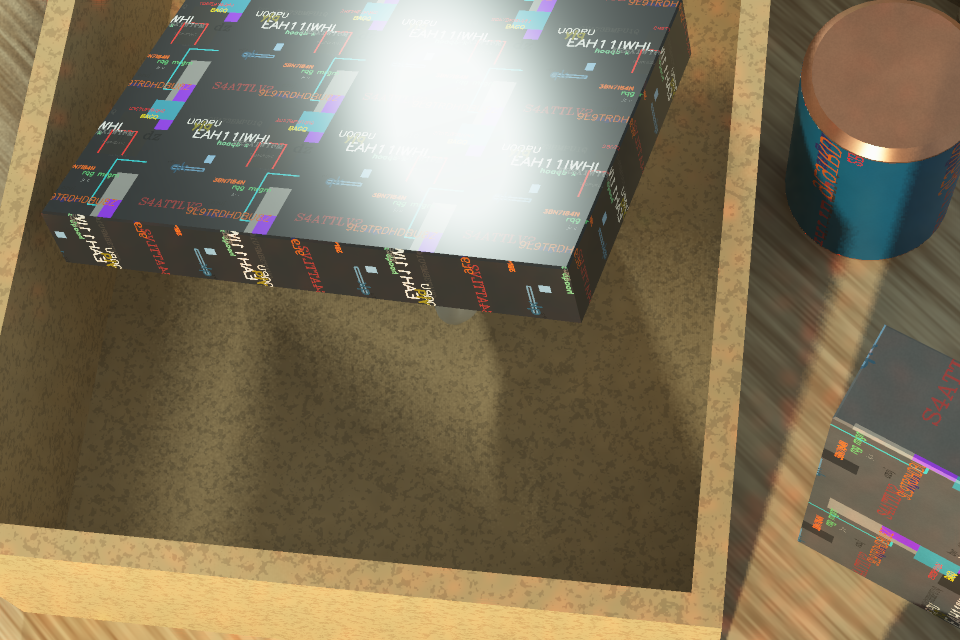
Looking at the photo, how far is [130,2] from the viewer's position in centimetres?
84.9

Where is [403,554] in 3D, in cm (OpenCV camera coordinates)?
(-3.3, 10.1, 80.2)

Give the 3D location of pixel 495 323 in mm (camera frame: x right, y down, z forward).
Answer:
(7, 2, 836)

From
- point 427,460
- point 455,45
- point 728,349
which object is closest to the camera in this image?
point 728,349

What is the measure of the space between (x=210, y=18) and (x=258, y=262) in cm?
14.3

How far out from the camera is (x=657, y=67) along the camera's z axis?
0.715 m

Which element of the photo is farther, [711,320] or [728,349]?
[711,320]

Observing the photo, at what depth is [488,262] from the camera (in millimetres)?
658

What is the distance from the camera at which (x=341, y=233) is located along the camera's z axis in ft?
2.241

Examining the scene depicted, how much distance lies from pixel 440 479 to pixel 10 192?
0.722 ft

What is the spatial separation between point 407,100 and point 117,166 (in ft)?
0.390

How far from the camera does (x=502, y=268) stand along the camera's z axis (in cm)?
65.8

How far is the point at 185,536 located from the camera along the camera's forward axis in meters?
0.814

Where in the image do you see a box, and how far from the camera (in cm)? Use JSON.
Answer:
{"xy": [382, 148], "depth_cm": 71.1}

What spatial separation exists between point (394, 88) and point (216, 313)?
0.170 m

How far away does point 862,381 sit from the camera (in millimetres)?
633

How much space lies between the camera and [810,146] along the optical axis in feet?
2.510

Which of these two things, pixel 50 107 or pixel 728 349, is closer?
pixel 728 349
